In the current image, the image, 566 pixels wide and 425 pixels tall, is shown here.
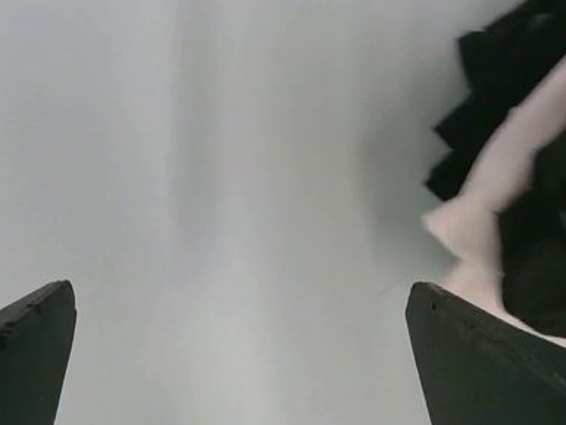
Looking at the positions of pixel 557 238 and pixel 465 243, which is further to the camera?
pixel 465 243

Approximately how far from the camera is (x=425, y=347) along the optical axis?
142 mm

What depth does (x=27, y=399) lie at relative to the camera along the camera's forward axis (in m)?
0.114

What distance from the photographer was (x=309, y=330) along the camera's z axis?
38.7 cm

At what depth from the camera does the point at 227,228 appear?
0.387 metres

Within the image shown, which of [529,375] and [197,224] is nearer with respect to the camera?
[529,375]

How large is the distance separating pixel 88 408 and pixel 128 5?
27.2 cm

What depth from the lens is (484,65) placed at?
386 millimetres

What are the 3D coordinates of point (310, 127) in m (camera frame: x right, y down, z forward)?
(0.018, -0.059, 0.397)

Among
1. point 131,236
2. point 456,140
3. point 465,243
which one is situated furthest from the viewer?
point 131,236

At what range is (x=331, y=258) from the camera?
0.392 metres

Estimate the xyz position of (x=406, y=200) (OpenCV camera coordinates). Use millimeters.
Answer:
(83, -9, 400)

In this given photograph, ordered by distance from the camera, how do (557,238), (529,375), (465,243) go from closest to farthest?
1. (529,375)
2. (557,238)
3. (465,243)

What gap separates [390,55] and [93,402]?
30.9cm

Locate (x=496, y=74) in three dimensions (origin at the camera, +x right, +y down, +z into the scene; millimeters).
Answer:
(120, -79, 337)

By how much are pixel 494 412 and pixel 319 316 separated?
0.288 m

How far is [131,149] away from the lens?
15.11 inches

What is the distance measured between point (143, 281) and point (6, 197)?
0.352 feet

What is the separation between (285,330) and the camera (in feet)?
1.266

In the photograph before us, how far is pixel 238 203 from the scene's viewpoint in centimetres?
38.8

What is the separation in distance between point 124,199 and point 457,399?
0.989 ft

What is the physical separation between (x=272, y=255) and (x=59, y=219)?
14.4 centimetres

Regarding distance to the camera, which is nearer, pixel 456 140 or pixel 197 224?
pixel 456 140
